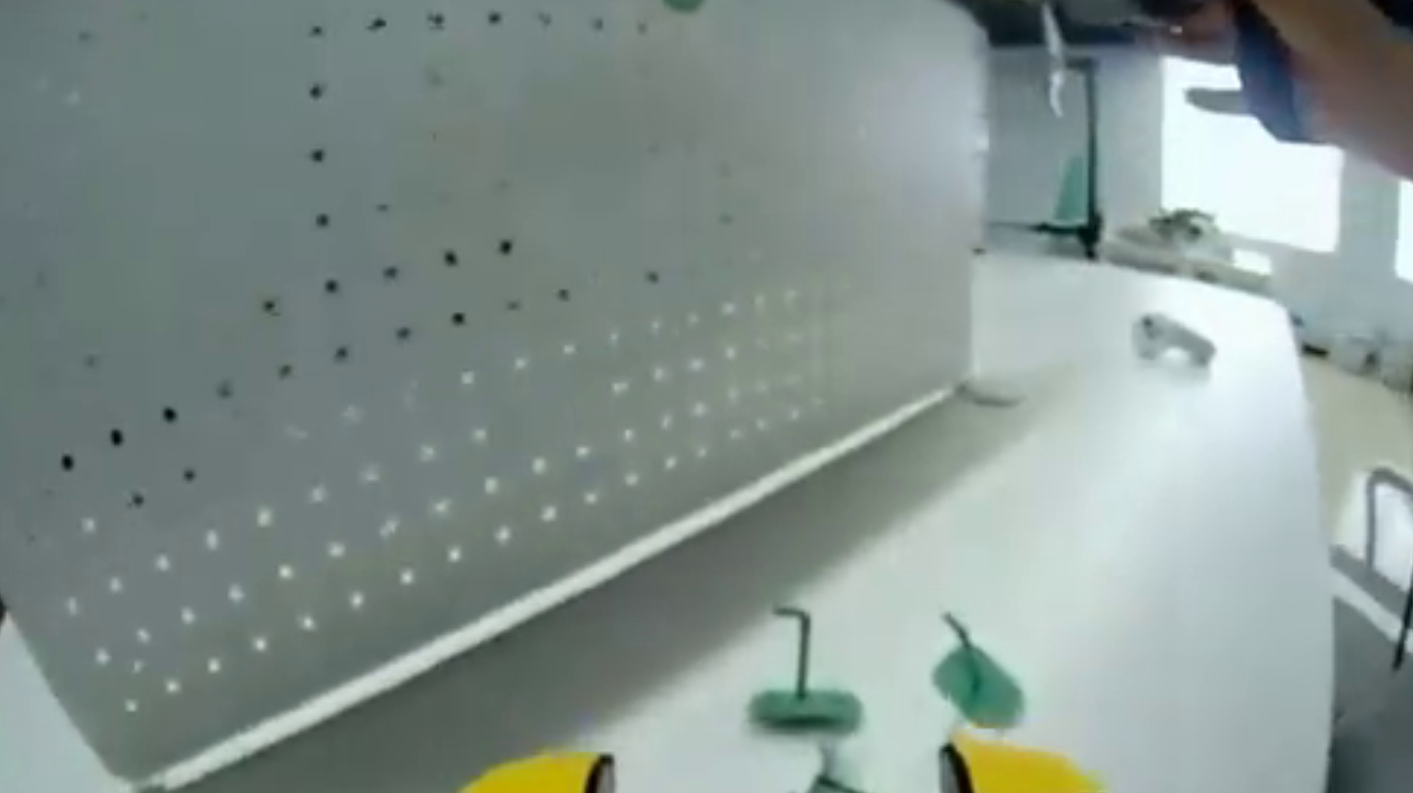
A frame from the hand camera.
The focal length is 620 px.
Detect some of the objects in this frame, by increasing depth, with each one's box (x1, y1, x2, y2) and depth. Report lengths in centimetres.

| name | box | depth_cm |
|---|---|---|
| green hook | [749, 606, 863, 734] | 23.1 |
| green hook | [933, 615, 1024, 729] | 23.7 |

